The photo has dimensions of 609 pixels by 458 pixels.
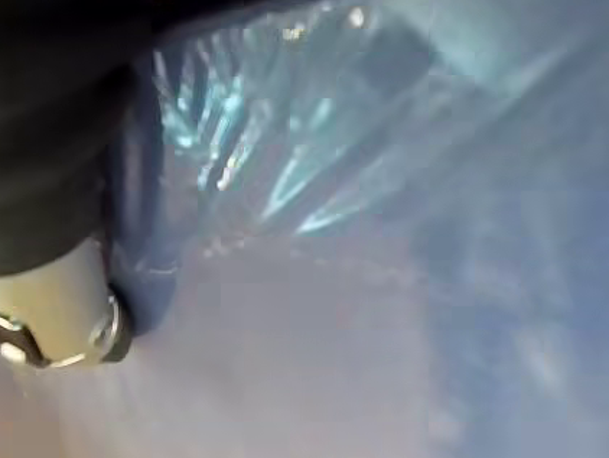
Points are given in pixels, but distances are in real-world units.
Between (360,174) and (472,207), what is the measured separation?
0.058 feet

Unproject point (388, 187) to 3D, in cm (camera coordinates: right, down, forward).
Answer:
(1.3, -0.7, 7.4)

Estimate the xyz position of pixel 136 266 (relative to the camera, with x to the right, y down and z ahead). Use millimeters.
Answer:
(-40, 9, 99)

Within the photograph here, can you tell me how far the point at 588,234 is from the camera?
0.230 feet

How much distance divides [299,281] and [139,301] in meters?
0.044

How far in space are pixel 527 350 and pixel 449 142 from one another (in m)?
0.046

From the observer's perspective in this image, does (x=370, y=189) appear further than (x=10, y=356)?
No

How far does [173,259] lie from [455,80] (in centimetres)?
6.4

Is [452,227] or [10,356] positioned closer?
[452,227]

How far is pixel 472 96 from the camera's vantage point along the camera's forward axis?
0.066 meters

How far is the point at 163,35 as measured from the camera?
71mm

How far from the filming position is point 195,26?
0.230 feet

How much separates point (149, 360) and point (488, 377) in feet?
0.287

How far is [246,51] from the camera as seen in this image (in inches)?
2.76

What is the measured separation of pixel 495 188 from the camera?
0.071m

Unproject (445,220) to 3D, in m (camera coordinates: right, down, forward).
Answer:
(0.022, -0.001, 0.075)

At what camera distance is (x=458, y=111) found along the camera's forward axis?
6.7cm

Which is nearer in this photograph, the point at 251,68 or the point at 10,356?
the point at 251,68

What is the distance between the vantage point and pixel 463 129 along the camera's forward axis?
0.068m

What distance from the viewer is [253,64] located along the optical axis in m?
0.071
